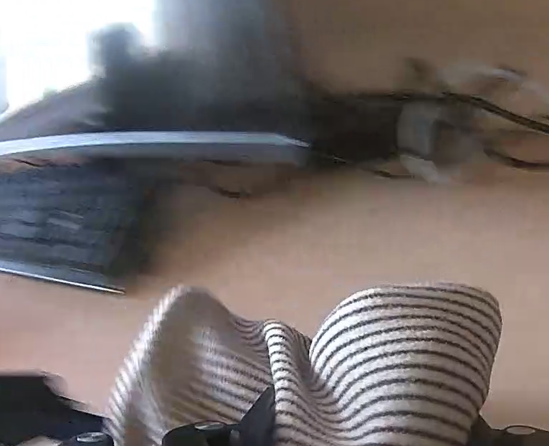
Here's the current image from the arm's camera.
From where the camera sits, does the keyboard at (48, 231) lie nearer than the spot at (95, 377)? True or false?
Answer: false
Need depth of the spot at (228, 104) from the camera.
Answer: about 0.318m
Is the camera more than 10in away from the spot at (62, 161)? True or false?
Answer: true
